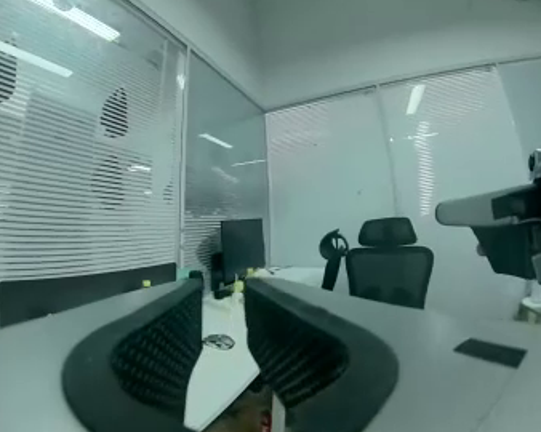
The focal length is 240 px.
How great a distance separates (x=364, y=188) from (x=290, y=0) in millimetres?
2196

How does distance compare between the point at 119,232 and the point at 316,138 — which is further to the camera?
the point at 316,138

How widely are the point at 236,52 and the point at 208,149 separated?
1.09m

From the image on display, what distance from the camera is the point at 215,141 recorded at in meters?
1.56

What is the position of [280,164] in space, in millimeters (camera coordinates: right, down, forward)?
(109, -502, 2336)

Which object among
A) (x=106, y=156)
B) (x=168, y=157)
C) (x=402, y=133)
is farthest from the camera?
(x=402, y=133)

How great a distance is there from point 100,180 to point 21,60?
57.1 cm

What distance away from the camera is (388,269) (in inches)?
57.05

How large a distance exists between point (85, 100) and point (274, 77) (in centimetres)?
198.8

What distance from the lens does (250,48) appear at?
6.898 feet

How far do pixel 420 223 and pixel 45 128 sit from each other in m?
2.40

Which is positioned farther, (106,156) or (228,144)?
(228,144)

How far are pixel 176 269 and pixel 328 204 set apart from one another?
57.04 inches

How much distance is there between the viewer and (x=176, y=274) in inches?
46.51

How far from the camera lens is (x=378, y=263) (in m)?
1.48

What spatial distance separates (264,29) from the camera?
2227 millimetres

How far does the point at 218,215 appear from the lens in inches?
62.61

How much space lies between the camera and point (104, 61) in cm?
77.1

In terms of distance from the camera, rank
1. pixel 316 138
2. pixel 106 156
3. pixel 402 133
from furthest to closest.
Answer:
pixel 316 138
pixel 402 133
pixel 106 156

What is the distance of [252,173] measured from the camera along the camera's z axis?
2.06 m

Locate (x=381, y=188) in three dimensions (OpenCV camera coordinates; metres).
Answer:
(0.932, -0.208, 1.992)

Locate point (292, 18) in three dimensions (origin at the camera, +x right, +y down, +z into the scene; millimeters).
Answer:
(327, -2101, 2096)

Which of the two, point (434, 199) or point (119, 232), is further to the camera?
point (434, 199)
